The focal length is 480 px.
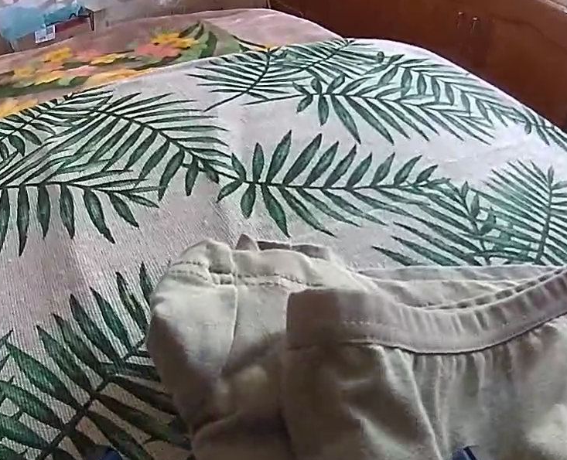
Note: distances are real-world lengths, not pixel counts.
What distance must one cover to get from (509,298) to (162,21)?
1.340 metres

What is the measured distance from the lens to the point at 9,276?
15.5 centimetres

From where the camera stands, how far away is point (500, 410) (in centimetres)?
11.4

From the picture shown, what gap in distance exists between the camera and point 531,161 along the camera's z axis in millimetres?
244

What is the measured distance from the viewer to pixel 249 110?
25.1cm

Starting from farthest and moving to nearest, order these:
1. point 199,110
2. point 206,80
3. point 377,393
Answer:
point 206,80
point 199,110
point 377,393

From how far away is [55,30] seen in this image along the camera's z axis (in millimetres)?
1469

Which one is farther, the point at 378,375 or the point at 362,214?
the point at 362,214

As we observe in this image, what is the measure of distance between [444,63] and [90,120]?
262mm

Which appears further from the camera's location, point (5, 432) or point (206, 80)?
point (206, 80)

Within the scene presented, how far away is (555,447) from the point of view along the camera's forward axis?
0.104 metres

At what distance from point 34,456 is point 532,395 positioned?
142 mm

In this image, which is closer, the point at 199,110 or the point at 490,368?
the point at 490,368

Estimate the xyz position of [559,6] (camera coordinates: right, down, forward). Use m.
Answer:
(0.705, -0.635, 1.017)

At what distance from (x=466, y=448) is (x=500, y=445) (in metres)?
0.022

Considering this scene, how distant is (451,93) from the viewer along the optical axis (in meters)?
0.304

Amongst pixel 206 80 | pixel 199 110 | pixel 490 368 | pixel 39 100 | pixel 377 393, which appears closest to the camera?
pixel 377 393

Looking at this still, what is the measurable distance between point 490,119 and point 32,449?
29.5cm

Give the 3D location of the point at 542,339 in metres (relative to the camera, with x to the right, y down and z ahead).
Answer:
(0.081, 0.030, 0.130)

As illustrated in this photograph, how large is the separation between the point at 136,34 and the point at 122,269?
117.6cm

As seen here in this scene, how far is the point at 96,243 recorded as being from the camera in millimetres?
168

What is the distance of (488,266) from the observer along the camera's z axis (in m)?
0.168

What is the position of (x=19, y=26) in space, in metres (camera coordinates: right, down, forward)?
(-0.944, -0.804, 1.464)
